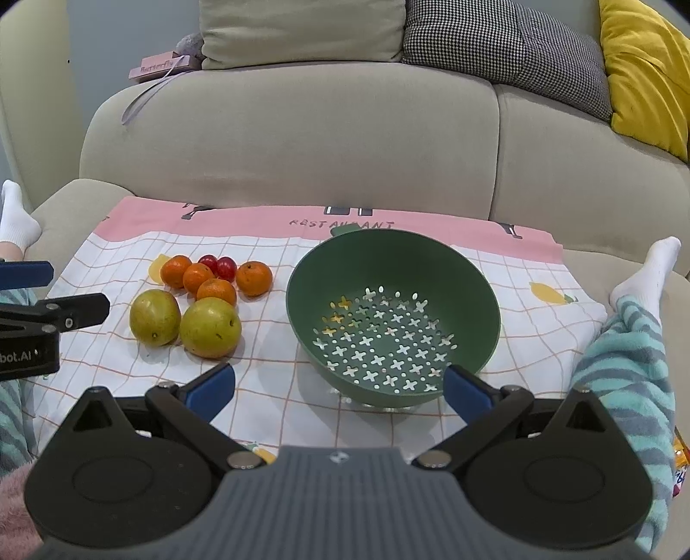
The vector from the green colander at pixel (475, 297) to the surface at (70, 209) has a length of 773 mm.
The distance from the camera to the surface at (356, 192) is 567 mm.
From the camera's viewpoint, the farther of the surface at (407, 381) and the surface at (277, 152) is the surface at (277, 152).
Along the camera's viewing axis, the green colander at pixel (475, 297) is 315 mm out.
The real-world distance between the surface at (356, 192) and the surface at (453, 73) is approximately 321 mm.
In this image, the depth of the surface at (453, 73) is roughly 498 mm.
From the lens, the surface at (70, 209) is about 504 mm away.
